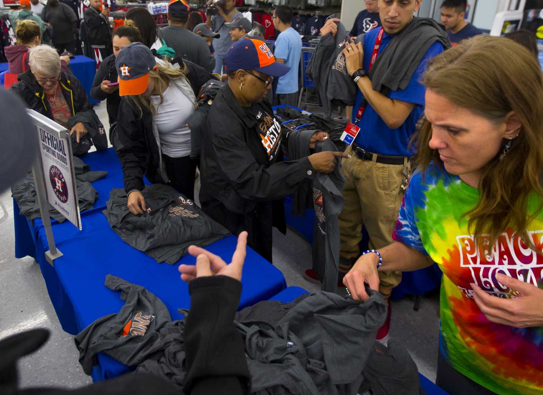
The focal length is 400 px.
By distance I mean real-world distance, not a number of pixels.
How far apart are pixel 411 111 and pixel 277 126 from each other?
713 mm

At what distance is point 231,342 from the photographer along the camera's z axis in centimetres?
73

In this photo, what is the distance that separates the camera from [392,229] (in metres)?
2.37

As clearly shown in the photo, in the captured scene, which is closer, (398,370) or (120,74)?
(398,370)

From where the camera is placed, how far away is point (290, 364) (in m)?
1.16

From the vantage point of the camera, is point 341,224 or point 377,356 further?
point 341,224

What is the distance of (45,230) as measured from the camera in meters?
1.83

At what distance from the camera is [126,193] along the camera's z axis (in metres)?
2.33

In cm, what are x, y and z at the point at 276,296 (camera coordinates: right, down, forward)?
(2, 43, 174)

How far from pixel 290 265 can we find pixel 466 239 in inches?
82.6

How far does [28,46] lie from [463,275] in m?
4.51

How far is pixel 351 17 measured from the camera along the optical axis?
25.7 feet

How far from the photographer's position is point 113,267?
1856 millimetres

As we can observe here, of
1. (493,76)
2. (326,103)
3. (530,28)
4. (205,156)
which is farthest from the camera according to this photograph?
(530,28)

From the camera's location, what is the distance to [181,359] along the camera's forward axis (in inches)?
48.5

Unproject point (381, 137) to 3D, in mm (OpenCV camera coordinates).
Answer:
(608, -338, 2240)

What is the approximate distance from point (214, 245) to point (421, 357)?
4.55 feet

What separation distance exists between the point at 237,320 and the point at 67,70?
334 cm

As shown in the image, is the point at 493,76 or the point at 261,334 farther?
the point at 261,334

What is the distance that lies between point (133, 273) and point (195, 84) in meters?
1.55

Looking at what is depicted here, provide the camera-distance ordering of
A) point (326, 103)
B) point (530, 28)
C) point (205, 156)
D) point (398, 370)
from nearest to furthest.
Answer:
1. point (398, 370)
2. point (205, 156)
3. point (326, 103)
4. point (530, 28)

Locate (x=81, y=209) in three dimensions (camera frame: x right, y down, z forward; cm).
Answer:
(-112, 7, 230)

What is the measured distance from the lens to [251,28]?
5581 mm
